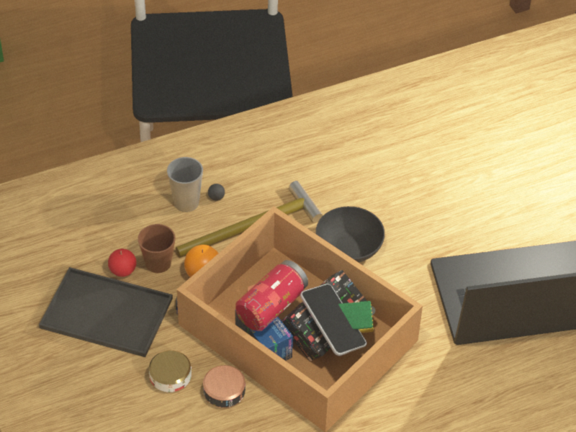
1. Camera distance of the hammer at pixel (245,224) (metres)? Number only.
3.42
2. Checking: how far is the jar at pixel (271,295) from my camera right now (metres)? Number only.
3.13
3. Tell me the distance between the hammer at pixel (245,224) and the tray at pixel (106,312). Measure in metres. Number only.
0.37
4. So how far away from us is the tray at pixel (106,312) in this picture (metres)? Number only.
3.29
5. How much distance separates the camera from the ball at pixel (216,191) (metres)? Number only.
3.47
